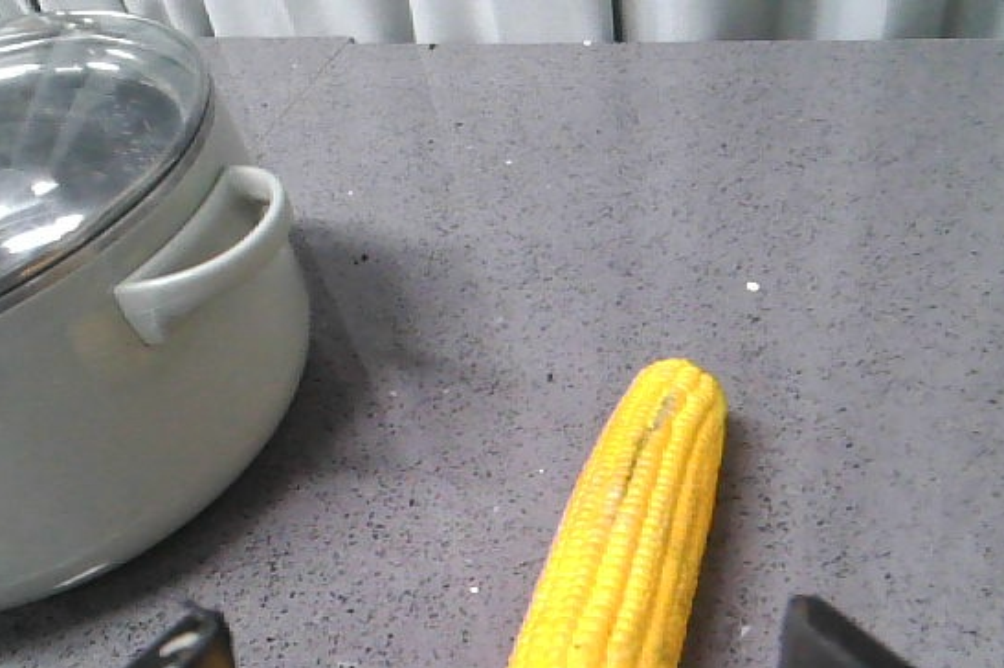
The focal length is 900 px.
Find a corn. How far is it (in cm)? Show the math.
Location: (626, 560)
Edges: (554, 539), (696, 591)
Span in pixels = sqrt((696 - 554)^2 + (591 - 539)^2) = 151 px
Real span ≈ 4.8 cm
Depth = focal length * real span / span in pixels = 900 * 4.8 / 151 = 28.6 cm
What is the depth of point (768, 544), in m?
0.329
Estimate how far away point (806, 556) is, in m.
0.323
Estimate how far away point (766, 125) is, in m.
0.521
